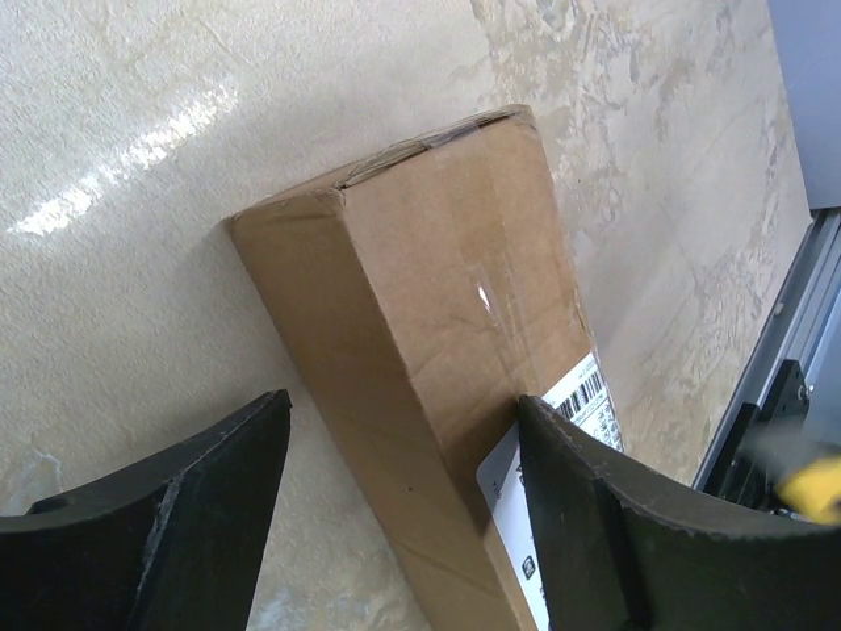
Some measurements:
- range to the white label at x=580, y=395 from gripper tips: 6.0 centimeters
